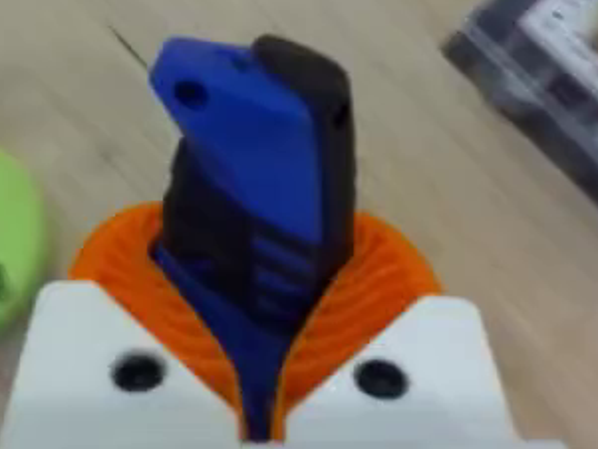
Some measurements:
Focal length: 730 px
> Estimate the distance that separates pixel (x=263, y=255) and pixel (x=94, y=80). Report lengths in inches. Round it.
8 inches
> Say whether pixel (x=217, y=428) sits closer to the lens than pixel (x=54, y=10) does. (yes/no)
yes
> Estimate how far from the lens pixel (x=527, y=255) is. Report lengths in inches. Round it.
14 inches
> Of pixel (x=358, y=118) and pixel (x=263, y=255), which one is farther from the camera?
pixel (x=358, y=118)
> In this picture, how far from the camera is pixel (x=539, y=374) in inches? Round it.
14 inches
